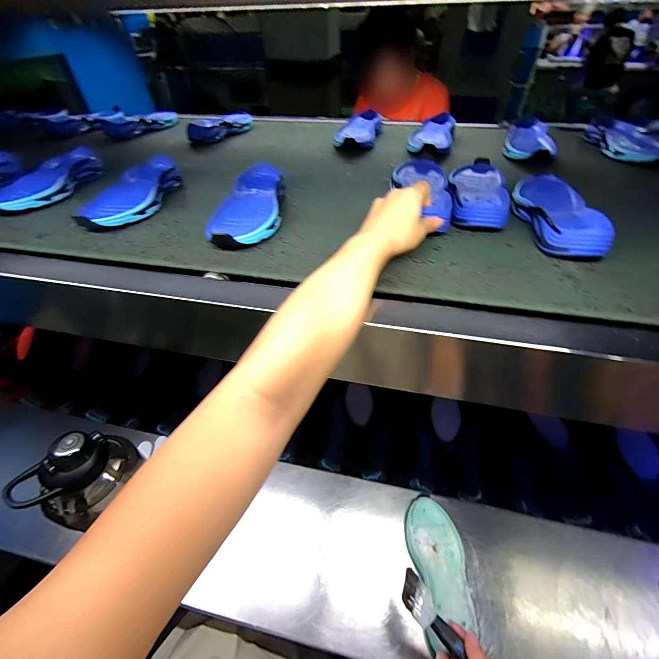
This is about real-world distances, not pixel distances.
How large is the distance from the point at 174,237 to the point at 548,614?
0.764m

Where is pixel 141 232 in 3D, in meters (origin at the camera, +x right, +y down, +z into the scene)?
(-0.267, -0.138, 0.454)

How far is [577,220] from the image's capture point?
1.383ft

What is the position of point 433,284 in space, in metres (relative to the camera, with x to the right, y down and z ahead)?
(0.115, -0.050, 0.355)

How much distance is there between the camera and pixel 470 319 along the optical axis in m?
0.305

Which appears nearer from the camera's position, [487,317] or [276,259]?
[487,317]

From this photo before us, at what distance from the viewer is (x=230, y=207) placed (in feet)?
1.494

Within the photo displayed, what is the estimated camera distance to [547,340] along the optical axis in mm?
279

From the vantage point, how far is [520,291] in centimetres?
34.0

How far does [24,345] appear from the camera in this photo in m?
0.879

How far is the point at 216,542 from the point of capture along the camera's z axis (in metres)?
0.190

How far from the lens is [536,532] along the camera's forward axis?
54.3cm

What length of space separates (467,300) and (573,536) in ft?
1.645

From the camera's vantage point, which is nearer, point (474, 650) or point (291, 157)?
point (474, 650)

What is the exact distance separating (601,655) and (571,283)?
521 mm

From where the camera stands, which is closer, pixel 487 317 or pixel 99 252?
pixel 487 317

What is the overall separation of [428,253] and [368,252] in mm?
123

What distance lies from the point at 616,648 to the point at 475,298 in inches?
21.53

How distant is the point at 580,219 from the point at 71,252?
2.159 feet

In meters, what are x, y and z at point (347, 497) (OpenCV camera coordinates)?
(0.032, 0.305, 0.583)

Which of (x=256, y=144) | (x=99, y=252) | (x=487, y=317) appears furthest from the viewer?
(x=256, y=144)

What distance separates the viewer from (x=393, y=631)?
47.7 cm

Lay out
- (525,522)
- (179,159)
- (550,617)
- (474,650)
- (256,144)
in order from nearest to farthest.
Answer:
(474,650)
(550,617)
(525,522)
(179,159)
(256,144)
